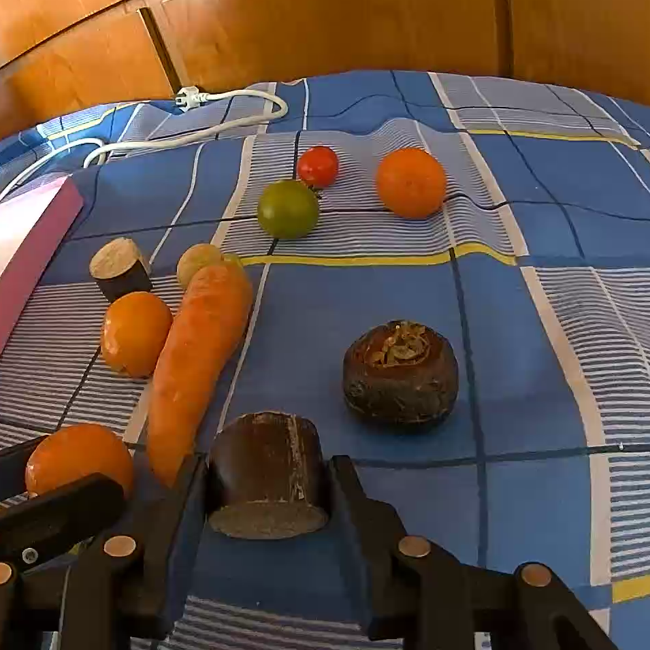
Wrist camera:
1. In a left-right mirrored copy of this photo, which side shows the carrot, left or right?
right
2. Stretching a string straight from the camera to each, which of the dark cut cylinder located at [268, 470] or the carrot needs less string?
the dark cut cylinder
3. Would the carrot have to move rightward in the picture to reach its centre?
yes
